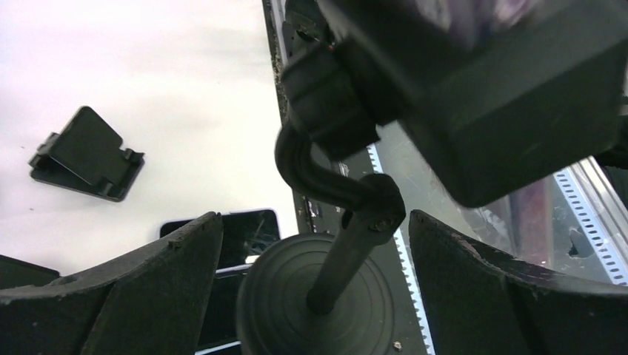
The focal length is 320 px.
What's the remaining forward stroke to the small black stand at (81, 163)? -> 15.7 cm
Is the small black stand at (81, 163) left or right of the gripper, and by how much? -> left 25.8 cm
